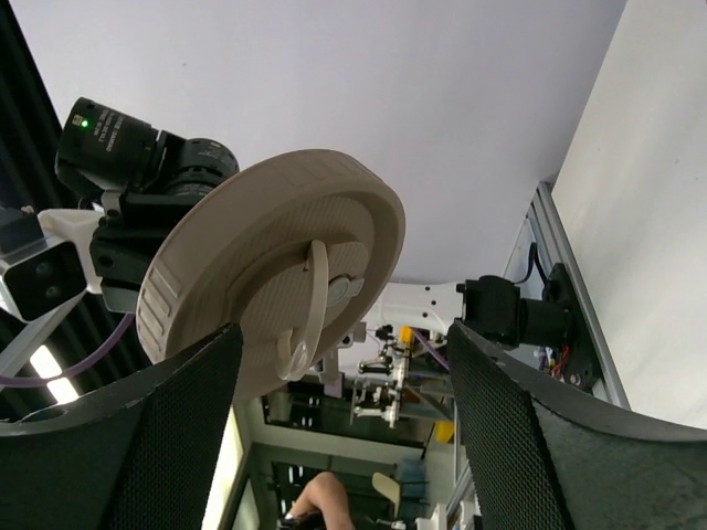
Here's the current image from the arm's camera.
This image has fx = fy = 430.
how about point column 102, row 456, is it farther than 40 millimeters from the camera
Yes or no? Yes
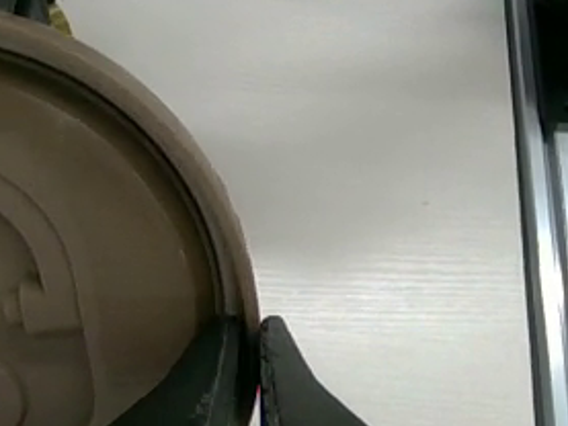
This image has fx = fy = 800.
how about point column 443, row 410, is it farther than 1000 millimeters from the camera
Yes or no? No
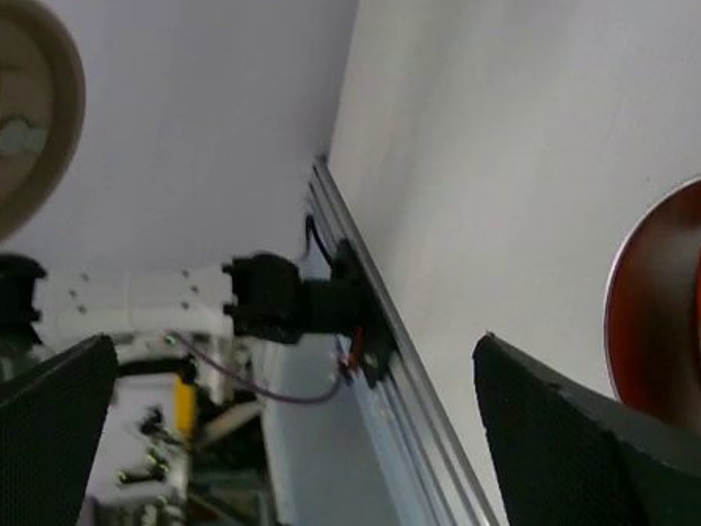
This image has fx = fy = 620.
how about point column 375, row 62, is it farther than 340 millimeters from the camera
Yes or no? Yes
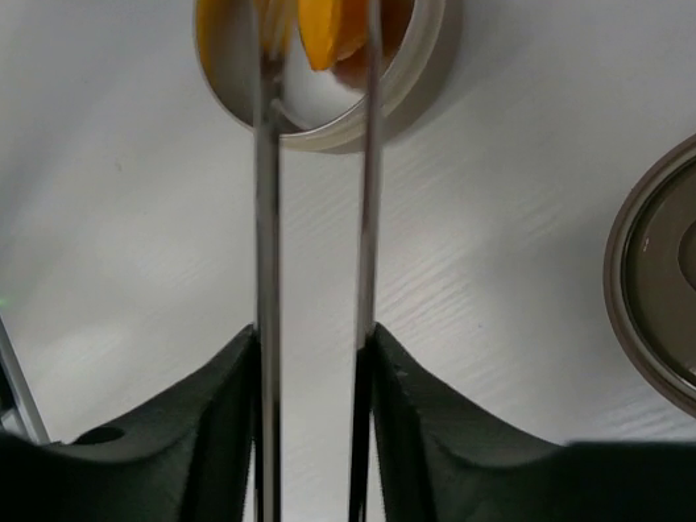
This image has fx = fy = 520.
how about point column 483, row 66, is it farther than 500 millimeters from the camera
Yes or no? No
